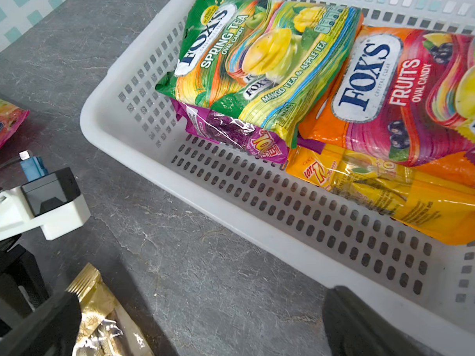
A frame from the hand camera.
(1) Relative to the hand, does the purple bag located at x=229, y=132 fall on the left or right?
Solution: right
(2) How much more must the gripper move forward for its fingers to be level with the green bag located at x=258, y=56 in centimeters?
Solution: 19.1 centimetres
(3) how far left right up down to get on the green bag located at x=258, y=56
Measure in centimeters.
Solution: 5.0 centimetres right, 6.2 centimetres up
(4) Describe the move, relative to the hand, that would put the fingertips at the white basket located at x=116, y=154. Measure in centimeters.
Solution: 6.9 centimetres left, 0.1 centimetres up, 12.4 centimetres forward
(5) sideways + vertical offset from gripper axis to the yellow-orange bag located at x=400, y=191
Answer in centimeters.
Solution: 15.3 centimetres right, 2.1 centimetres down
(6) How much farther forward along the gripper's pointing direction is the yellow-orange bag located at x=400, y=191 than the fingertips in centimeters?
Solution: 11.1 centimetres
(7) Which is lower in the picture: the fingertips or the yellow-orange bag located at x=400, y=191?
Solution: the fingertips
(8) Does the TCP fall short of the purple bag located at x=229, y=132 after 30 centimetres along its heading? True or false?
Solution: false
